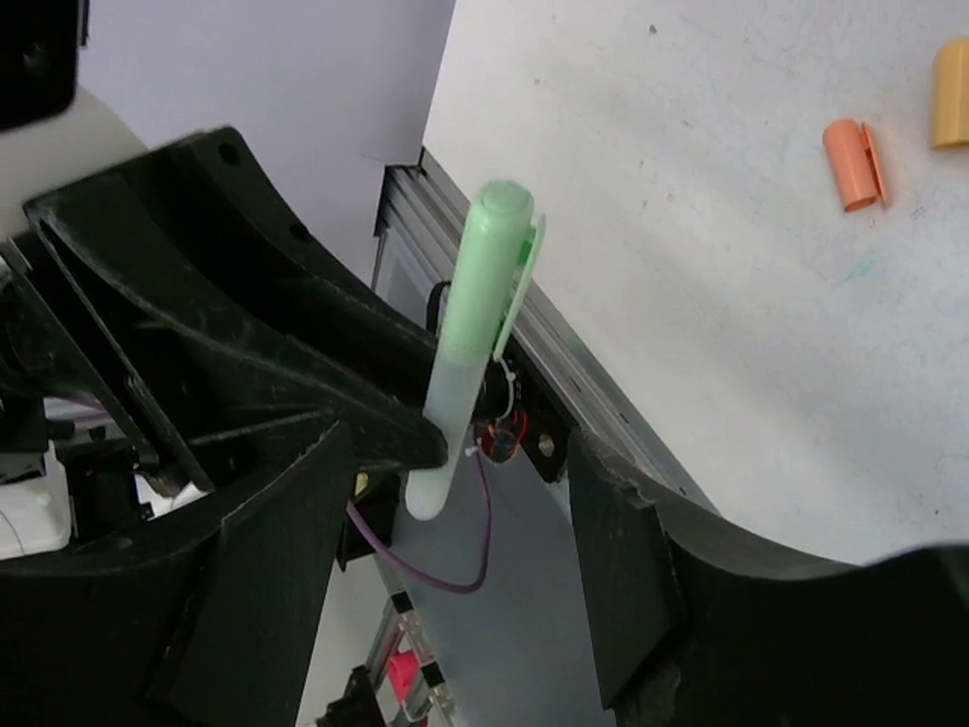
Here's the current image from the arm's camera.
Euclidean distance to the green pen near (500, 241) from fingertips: 50 mm
